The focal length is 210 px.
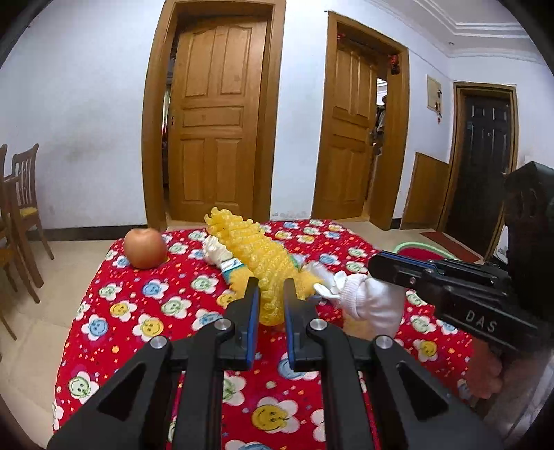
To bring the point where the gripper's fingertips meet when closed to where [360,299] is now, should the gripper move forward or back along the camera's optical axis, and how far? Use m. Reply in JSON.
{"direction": "forward", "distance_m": 0.019}

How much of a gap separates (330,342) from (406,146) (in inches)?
90.54

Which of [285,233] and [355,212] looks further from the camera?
[355,212]

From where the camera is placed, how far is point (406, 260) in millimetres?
136

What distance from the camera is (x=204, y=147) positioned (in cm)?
163.1

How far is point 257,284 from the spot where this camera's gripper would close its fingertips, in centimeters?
2.4

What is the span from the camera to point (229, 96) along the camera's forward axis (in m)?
1.466

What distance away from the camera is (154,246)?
297 millimetres

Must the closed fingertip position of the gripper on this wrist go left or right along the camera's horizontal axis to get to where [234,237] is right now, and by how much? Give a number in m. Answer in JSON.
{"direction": "left", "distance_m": 0.022}

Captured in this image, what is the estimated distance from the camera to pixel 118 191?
1.297m

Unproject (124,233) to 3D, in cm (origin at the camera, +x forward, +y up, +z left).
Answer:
(143.1, -3.3, 122.5)

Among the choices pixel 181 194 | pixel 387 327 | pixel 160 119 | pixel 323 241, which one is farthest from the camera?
pixel 181 194

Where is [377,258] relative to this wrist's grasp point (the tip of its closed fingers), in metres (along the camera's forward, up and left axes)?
(0.015, 0.013, -0.077)

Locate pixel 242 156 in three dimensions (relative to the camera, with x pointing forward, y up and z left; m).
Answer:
(1.665, 0.598, 0.265)

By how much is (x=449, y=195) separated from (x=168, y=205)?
10.674ft

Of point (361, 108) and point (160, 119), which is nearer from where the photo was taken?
point (160, 119)

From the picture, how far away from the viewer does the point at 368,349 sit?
0.066m

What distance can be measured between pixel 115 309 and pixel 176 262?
0.451 ft

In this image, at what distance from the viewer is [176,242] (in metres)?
0.387

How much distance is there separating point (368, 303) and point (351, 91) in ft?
7.237

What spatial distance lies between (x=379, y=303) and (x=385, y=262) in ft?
0.104

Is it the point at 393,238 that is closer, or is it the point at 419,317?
the point at 419,317

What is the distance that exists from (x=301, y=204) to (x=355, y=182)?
853mm

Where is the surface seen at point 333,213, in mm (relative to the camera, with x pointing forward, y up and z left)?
(2167, 164, -615)

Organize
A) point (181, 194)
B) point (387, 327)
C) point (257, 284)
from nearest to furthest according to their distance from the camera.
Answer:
point (257, 284) → point (387, 327) → point (181, 194)

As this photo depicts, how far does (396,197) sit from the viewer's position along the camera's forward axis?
1963 millimetres

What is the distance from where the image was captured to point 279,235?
1.481 ft
